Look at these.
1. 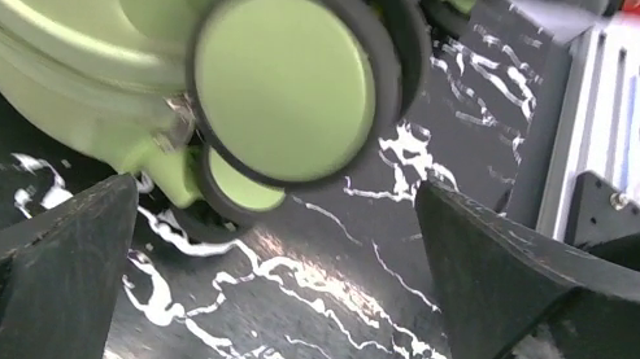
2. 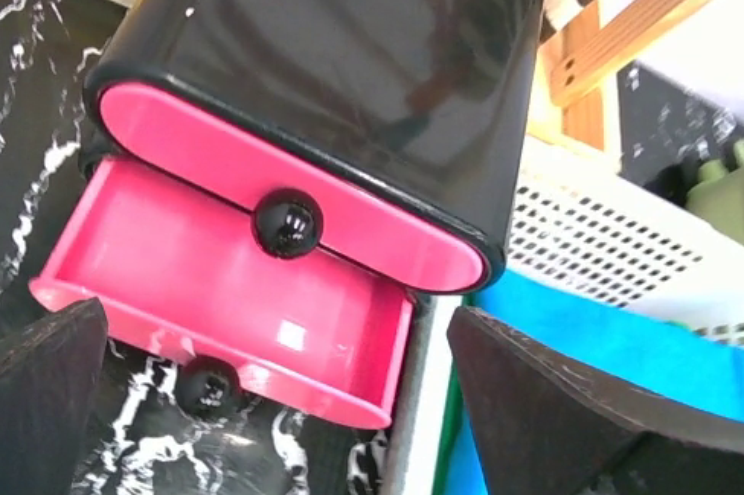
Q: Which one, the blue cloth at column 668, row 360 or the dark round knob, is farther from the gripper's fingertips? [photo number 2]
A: the blue cloth
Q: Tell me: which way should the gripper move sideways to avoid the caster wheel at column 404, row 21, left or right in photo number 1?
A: left
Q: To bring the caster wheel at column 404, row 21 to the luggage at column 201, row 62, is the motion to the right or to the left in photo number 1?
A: left
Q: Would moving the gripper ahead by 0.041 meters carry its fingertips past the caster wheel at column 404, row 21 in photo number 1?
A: yes
